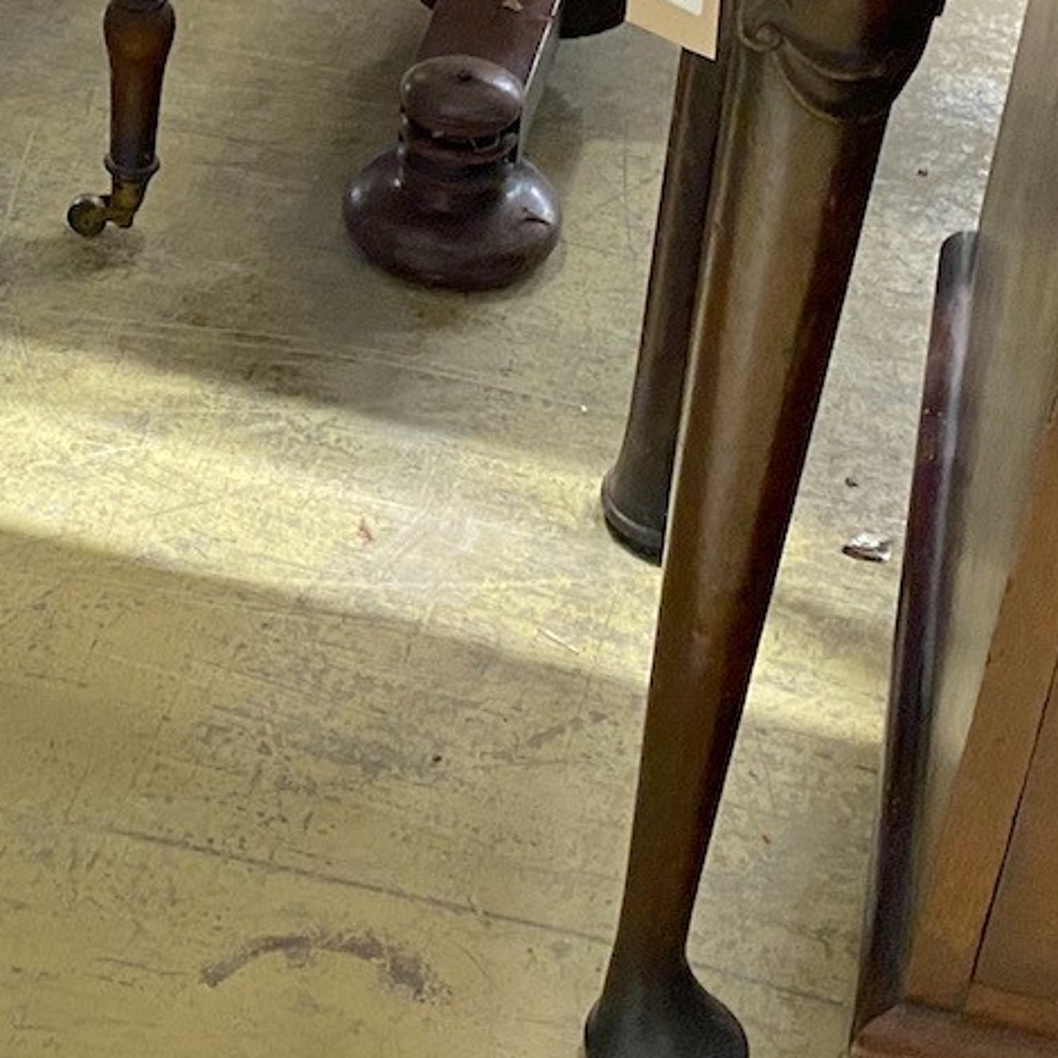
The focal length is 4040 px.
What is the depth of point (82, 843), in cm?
166.3
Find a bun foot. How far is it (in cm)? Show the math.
Pixel: (458, 185)
Opposite edges: (449, 289), (462, 52)
Size in the image = √((462 − 449)² + (289 − 52)²) = 237 px
Real size ≈ 11.8 cm
Depth = focal length × real size ÷ size in the image = 4040 × 11.8 ÷ 237 = 201.1 cm
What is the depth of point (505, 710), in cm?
173.1
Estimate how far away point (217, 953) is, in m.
1.609
